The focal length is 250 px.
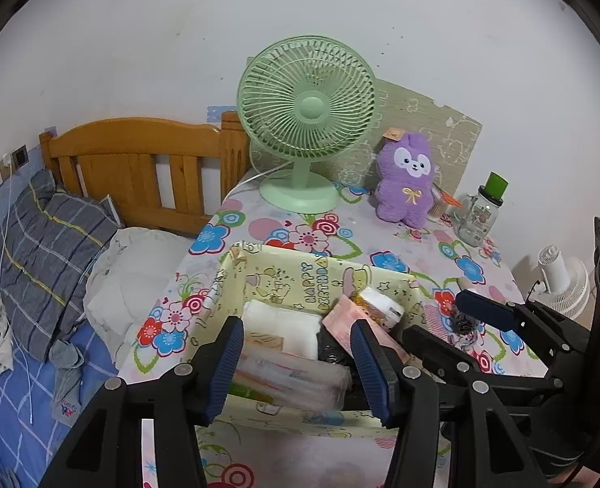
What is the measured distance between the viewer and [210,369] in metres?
0.075

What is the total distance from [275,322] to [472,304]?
7.51 inches

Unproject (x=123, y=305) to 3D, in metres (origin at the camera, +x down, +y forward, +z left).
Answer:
(0.101, 0.340, 0.304)

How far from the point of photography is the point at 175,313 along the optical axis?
26.9 cm

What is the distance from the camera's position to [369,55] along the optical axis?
0.417 metres

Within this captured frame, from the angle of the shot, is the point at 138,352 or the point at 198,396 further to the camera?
the point at 138,352

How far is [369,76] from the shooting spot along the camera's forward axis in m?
0.299

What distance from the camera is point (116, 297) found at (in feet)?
1.133

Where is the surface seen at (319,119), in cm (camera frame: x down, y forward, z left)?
(-18.0, 32.7, -2.9)

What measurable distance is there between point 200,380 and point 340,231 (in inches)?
16.02

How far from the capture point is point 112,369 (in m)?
0.413

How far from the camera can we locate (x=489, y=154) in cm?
49.4

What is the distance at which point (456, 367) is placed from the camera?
0.092 meters

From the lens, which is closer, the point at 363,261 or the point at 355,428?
the point at 355,428

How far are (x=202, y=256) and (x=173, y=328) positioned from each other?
12.7 cm

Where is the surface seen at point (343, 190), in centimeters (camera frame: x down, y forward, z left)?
(-13.2, 59.2, -10.7)

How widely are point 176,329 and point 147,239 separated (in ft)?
1.012

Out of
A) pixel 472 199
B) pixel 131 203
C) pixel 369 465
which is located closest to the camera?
pixel 369 465

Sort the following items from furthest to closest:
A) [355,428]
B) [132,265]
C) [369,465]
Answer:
[132,265] > [369,465] > [355,428]

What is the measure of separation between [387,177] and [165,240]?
49.2cm

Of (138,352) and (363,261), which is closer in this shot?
(138,352)

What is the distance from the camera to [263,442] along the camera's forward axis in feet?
0.582

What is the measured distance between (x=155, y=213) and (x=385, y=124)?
72.6 centimetres
